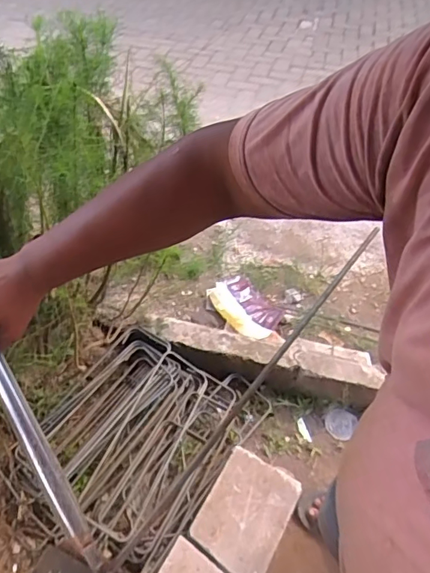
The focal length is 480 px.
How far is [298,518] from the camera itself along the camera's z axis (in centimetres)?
127.7

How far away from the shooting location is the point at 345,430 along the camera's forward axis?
56.29 inches

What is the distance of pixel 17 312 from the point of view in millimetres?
487

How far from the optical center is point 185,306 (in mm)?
1635

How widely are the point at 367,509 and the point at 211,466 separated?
1.036 m

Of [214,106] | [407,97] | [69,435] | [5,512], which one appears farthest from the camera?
[214,106]

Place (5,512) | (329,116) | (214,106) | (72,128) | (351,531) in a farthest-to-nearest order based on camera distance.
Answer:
(214,106)
(5,512)
(72,128)
(351,531)
(329,116)

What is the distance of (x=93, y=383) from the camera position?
137.8 centimetres

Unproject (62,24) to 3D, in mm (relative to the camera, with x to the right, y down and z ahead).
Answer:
(-294, -504, 893)

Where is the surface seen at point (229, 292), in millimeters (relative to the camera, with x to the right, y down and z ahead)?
(51, 21, 1708)

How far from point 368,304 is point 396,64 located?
148.4 cm

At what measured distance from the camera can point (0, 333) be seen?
490 millimetres

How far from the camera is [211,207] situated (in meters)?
0.460

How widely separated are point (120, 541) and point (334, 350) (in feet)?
2.716

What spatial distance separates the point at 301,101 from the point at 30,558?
1.243 m

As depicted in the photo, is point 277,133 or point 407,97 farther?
point 277,133

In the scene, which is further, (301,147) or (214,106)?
(214,106)

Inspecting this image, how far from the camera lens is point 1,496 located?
1.209 metres

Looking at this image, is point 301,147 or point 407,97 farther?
point 301,147

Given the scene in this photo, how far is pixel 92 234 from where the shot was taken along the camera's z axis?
1.548ft

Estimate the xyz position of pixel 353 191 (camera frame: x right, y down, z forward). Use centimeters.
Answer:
(9.6, -6.6, 33.6)

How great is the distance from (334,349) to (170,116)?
93.2 cm

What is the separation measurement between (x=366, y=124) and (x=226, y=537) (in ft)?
3.684
